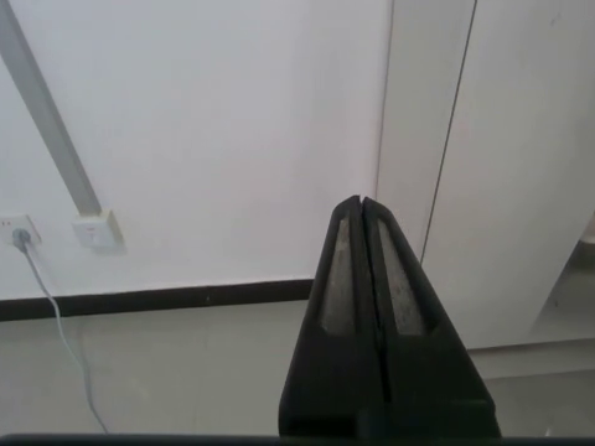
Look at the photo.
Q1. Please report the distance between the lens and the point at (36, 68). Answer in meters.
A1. 0.718

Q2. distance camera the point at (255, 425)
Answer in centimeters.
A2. 88.5

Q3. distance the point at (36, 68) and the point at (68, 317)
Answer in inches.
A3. 25.1

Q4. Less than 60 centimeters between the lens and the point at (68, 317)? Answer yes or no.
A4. no

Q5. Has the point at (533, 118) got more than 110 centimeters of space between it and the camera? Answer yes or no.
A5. no

